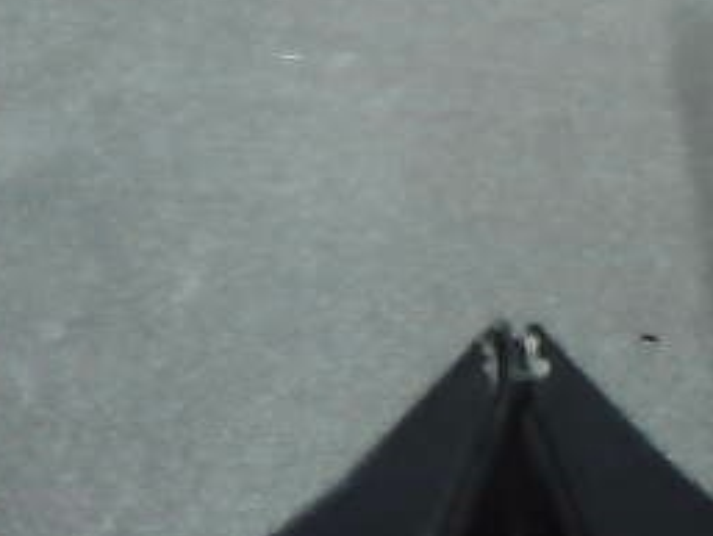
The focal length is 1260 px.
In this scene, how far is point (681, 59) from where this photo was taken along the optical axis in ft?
1.295

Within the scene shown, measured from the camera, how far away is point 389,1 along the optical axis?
1.408 feet

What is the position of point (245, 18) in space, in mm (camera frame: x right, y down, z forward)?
(-37, -84, 423)

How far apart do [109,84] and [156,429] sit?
0.469 ft

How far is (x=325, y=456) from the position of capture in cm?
27.8

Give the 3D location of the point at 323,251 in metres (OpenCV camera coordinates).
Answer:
(-0.008, -0.004, 0.330)

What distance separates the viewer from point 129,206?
346 millimetres

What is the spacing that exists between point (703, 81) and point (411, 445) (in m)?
0.307

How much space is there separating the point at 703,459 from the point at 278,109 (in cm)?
17.0

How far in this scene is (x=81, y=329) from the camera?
312 millimetres

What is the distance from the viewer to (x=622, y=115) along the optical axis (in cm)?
37.2

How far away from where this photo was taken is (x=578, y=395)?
114 millimetres

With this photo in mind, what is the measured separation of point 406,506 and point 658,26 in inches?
13.57

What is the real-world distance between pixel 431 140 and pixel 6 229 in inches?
4.58

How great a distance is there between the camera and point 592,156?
0.357 m

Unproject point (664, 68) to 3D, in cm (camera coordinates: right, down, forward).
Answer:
(9.8, -6.3, 39.1)

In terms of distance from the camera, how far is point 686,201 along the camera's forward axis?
33.9 cm
